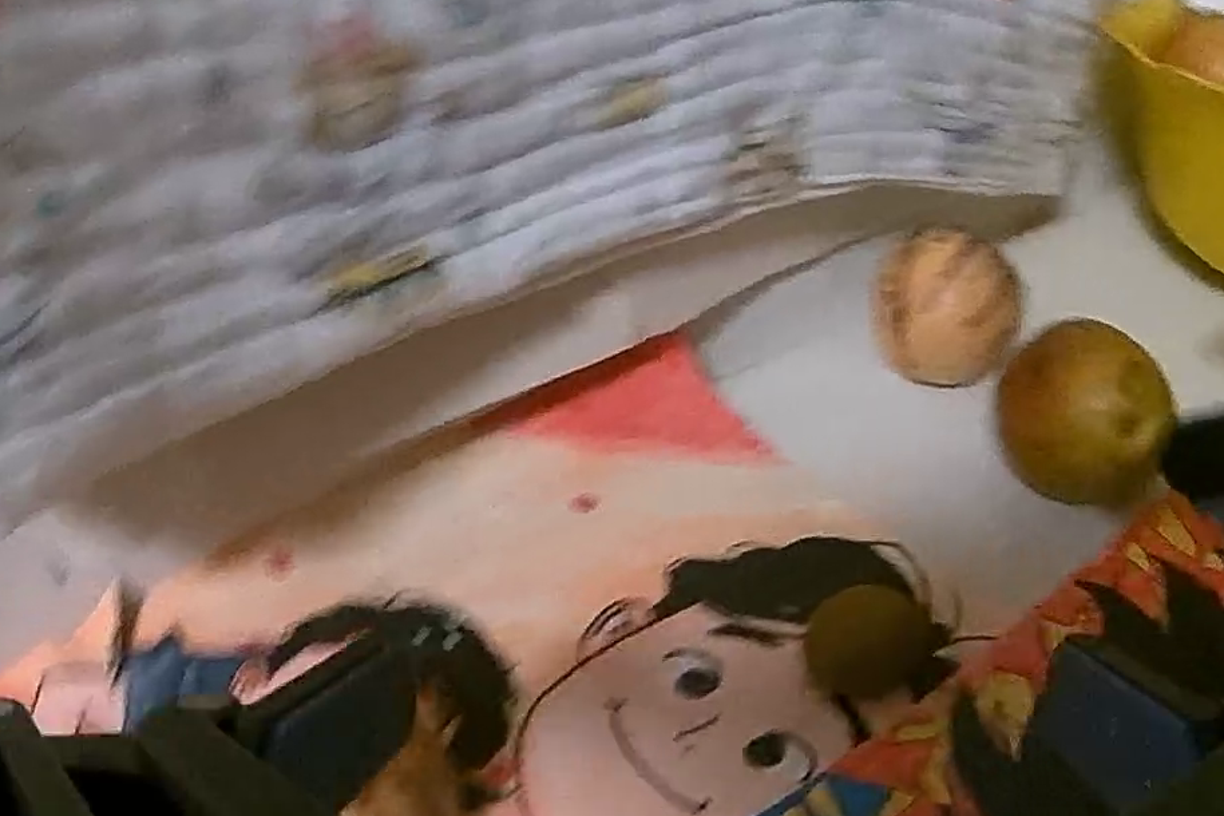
the small brown fruit real width: 3 centimeters.
farther from viewpoint the cartoon sheet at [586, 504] vs the small brown fruit: The cartoon sheet.
line length the cartoon sheet to the small brown fruit at [866, 636]: 11 centimeters.
